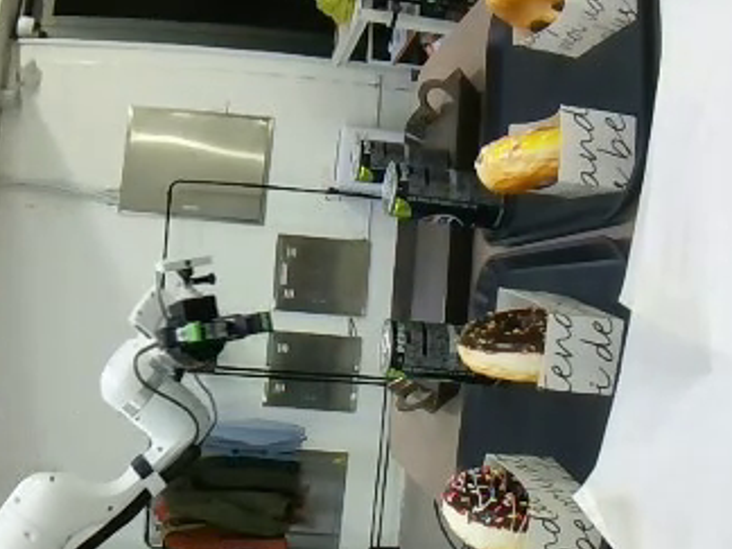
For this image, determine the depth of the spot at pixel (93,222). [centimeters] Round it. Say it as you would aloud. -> Three hundred sixty centimetres.
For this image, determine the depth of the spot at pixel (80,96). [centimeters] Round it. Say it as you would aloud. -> Three hundred sixty-one centimetres.
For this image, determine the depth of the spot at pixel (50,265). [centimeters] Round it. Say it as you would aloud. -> Three hundred fifty-nine centimetres.
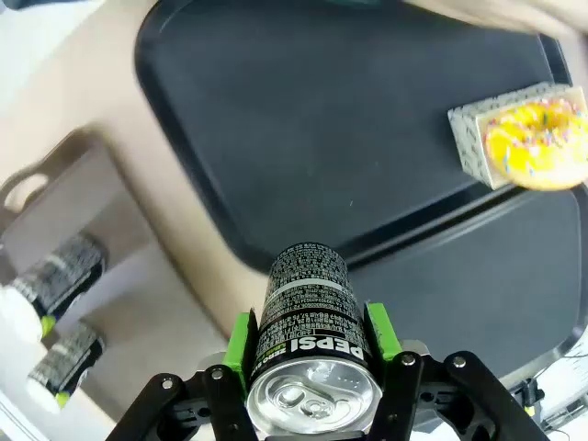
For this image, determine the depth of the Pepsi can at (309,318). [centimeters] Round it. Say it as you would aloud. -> Twelve centimetres.
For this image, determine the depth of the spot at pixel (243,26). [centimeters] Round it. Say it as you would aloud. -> Twenty-two centimetres.
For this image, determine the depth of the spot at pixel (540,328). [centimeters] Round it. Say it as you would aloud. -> Thirty-two centimetres.
